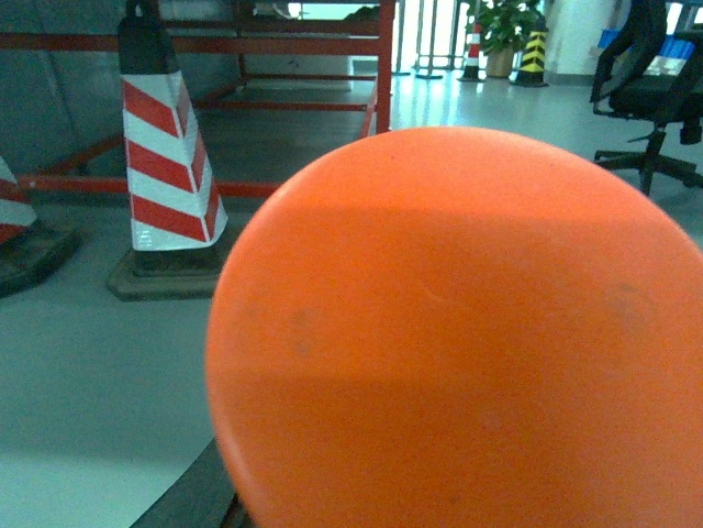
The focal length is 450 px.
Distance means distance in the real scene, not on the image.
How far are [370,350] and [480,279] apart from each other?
1.9 cm

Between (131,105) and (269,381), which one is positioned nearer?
(269,381)

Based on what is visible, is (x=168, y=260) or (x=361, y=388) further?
(x=168, y=260)

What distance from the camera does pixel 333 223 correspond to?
2.82 inches

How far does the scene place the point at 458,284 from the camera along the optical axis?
6.5cm

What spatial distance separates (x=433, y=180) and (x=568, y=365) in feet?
0.12

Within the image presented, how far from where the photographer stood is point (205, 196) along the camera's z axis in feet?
3.79

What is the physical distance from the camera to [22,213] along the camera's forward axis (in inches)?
48.48

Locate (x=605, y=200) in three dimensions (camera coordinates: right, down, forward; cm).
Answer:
(4.0, -1.2, 7.1)

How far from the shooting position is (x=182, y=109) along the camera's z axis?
1.06m

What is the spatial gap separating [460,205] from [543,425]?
0.114 feet

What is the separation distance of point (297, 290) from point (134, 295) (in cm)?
119.1

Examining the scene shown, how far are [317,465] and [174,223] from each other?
1169mm

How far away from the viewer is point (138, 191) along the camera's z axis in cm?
108.4

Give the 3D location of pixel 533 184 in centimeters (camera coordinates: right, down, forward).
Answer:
(2.9, -1.5, 7.3)

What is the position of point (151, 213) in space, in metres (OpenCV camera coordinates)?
(-0.522, -0.153, 1.107)

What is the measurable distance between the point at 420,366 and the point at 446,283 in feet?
0.04

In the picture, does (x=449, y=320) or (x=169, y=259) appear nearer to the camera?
(x=449, y=320)

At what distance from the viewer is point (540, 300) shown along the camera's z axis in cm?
6.4

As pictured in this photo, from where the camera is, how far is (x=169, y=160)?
106.1cm

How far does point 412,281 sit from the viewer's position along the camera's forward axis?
6.6cm
